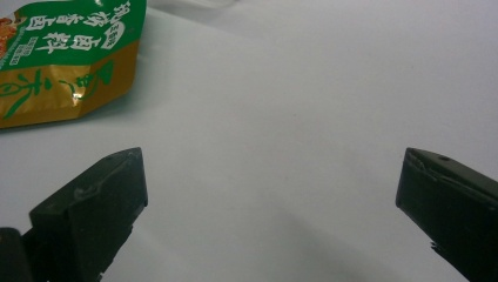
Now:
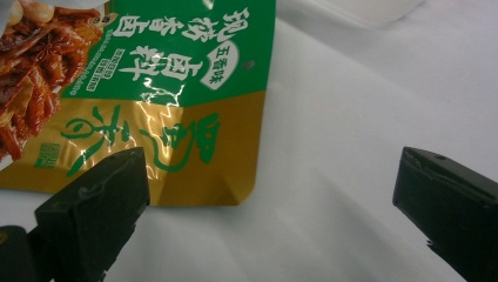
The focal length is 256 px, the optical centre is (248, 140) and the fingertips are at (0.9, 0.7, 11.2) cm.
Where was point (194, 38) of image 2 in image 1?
[93, 25]
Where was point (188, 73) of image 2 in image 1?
[91, 46]
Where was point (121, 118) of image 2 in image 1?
[42, 76]
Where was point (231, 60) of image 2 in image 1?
[120, 31]
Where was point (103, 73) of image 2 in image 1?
[23, 52]
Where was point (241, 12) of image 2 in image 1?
[125, 3]
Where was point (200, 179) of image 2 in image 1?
[104, 93]
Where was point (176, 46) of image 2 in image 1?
[80, 30]
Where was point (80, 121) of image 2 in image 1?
[8, 84]
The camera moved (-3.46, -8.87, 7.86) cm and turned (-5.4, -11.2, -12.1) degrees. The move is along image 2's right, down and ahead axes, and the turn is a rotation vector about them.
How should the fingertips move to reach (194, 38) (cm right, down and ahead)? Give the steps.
Same point in image 1: (93, 25)
Lens distortion: small
Without the rotation = (93, 25) rotated by (5.4, 11.2, 12.1) degrees = (177, -18)
Shift in y = -18 - 38 = -56 px
Pixels from centre = -18 - 140 = -158 px
Depth = (focal length · move down - pixels from centre · move ahead) / shift = (256 · (-8.87) - (-158) · 7.86) / (-56) = (-2270.72 - (-1241.88)) / (-56) = -1028.84 / (-56) = 18.4 cm
Right of the camera = (x - centre x) · depth / focal length = (194 - 248) · 18.4 / 256 = -3.9 cm
Down from the camera = (y - centre y) · depth / focal length = (38 - 140) · 18.4 / 256 = -7.3 cm
Offset = (right, down, depth) - fingertips = (-3.9, -7.3, 18.4) - (0.9, 0.7, 11.2) = (-4.8, -8.0, 7.2) cm
If I closed now, would that point be between the fingertips? no
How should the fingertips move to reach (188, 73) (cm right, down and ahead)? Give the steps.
Same point in image 1: (91, 46)
Lens distortion: small
Without the rotation = (91, 46) rotated by (5.4, 11.2, 12.1) degrees = (172, 2)
Shift in y = 2 - 73 = -71 px
Pixels from centre = 2 - 140 = -138 px
Depth = (focal length · move down - pixels from centre · move ahead) / shift = (256 · (-8.87) - (-138) · 7.86) / (-71) = (-2270.72 - (-1084.68)) / (-71) = -1186.04 / (-71) = 16.7 cm
Right of the camera = (x - centre x) · depth / focal length = (188 - 248) · 16.7 / 256 = -3.9 cm
Down from the camera = (y - centre y) · depth / focal length = (73 - 140) · 16.7 / 256 = -4.4 cm
Offset = (right, down, depth) - fingertips = (-3.9, -4.4, 16.7) - (0.9, 0.7, 11.2) = (-4.8, -5.1, 5.5) cm
If I closed now, would that point be between the fingertips? no
